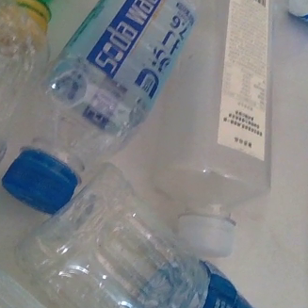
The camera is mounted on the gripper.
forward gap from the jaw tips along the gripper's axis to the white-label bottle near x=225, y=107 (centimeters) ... 12.1
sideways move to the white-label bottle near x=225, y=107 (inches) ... right 1.6
